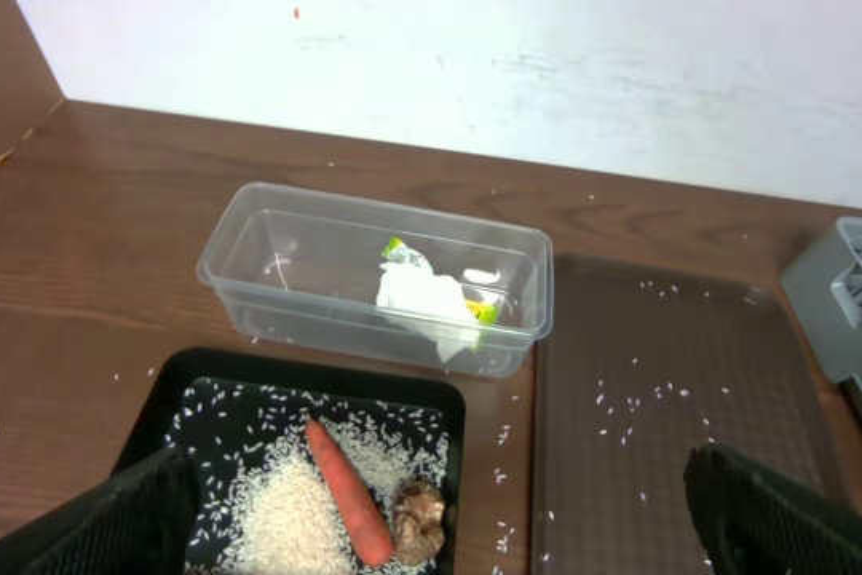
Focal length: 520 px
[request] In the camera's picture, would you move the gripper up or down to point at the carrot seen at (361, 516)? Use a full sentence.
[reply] Going by the hand-eye camera, the hand must shift toward the carrot seen at (361, 516) down.
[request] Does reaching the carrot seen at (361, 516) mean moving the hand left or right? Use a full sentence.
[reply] For alignment with the carrot seen at (361, 516), the direction of travel is left.
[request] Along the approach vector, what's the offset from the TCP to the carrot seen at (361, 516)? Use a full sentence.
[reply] The axial distance from the jaws to the carrot seen at (361, 516) is 8.5 inches.
